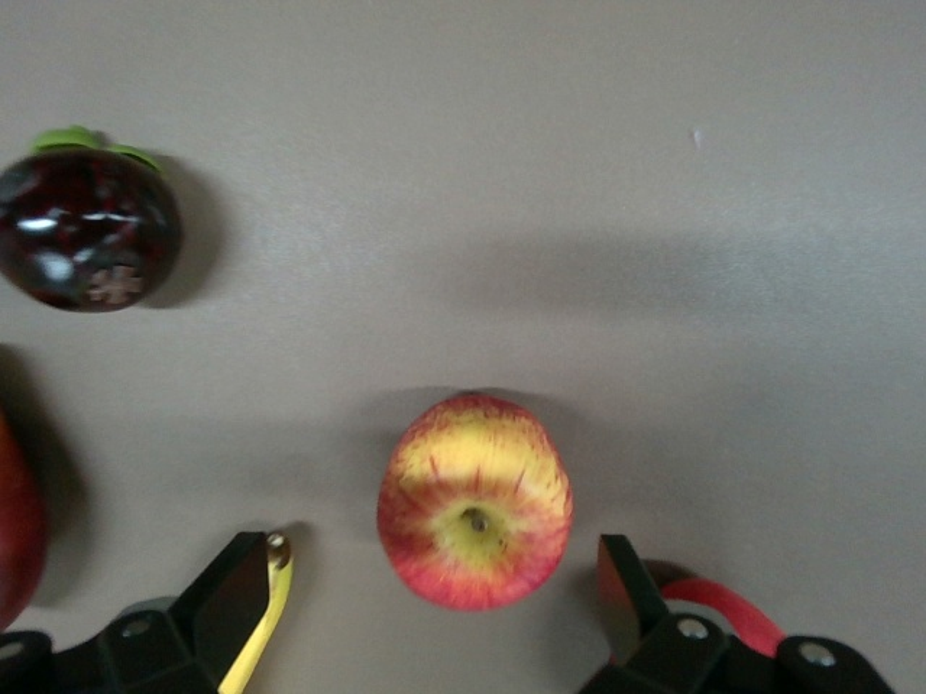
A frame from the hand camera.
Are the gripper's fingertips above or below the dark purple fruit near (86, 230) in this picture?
below

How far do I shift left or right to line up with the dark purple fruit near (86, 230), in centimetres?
left: 12 cm

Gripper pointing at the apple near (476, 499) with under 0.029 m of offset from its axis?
yes

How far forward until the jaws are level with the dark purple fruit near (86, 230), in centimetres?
3 cm

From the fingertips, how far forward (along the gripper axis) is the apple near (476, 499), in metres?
0.02 m

